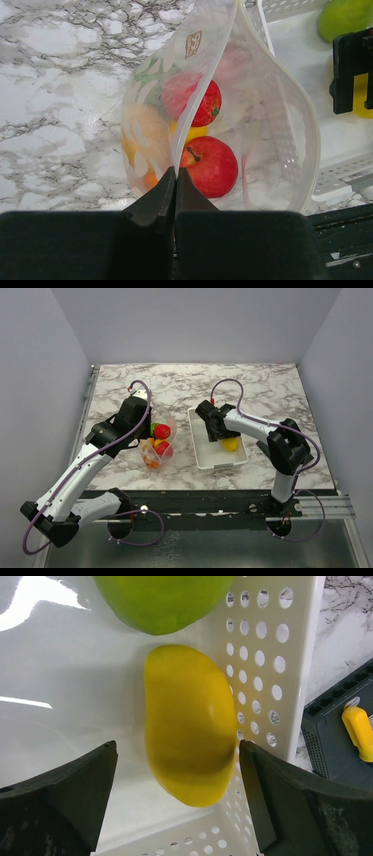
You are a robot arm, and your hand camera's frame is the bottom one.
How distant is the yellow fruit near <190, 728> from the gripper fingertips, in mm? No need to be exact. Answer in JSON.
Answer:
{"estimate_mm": 22}
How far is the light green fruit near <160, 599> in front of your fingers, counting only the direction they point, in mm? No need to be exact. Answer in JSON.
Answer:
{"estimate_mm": 14}
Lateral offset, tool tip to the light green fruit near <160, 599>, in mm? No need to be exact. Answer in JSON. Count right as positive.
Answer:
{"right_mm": -5}
